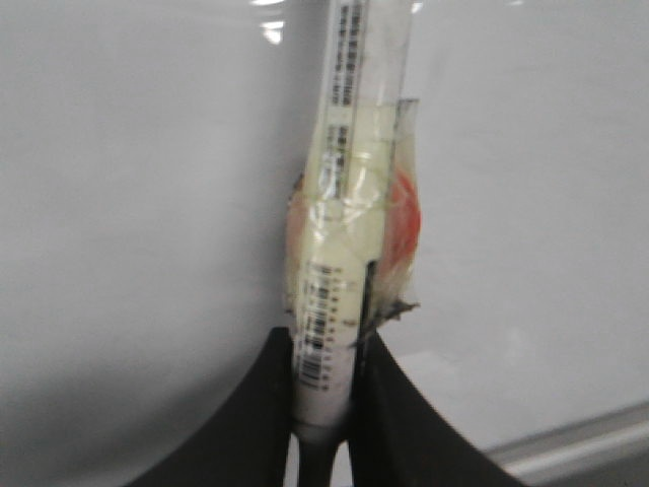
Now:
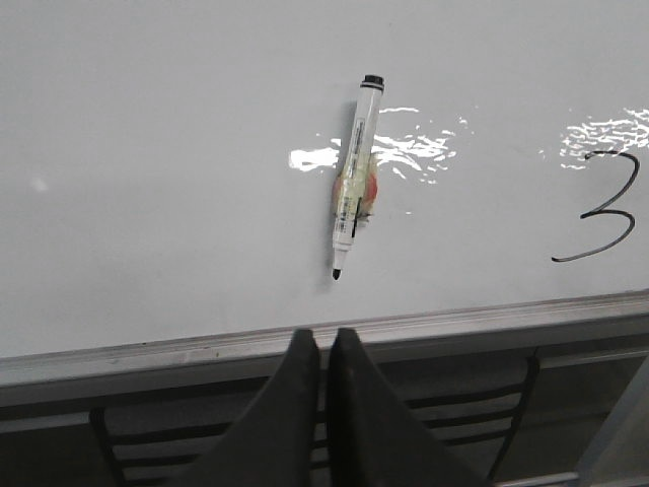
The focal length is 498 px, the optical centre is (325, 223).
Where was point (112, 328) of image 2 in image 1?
out of view
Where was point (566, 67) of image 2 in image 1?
out of view
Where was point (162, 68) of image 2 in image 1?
out of view
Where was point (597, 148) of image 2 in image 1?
out of view
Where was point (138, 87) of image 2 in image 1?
out of view
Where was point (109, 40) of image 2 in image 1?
out of view
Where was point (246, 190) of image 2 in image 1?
out of view
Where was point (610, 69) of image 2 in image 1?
out of view
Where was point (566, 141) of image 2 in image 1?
out of view
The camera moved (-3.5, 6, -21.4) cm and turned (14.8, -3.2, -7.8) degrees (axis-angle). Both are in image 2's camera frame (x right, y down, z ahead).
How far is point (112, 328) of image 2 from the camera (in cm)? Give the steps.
In image 1: out of view, so can't triangulate
Depth ≈ 33.7 cm
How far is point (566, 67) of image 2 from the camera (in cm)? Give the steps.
In image 1: out of view, so can't triangulate
Depth ≈ 36.1 cm
